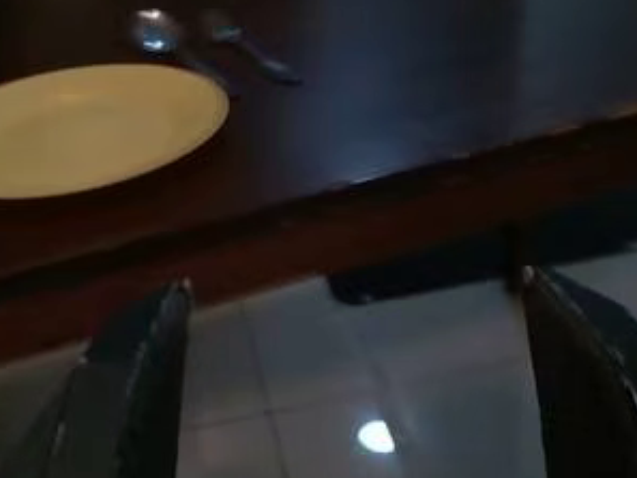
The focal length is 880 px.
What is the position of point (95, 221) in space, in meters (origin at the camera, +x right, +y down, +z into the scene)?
(-0.119, -0.009, 0.463)

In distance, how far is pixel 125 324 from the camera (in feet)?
0.315

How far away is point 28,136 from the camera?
56.7cm

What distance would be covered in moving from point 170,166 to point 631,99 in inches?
11.24

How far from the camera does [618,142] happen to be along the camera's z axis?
52.9cm

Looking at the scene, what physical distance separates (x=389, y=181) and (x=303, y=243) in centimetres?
5.9

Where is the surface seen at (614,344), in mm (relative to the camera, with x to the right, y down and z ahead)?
(30, 11, 90)

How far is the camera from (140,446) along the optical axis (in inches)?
3.15

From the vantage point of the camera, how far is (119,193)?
0.490m

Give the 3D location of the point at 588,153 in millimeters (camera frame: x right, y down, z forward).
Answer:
(160, -51, 525)

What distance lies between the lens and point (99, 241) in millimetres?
447

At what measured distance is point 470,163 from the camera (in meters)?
0.500

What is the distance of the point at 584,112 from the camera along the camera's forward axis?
0.531 metres

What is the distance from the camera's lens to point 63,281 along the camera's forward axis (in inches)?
17.31
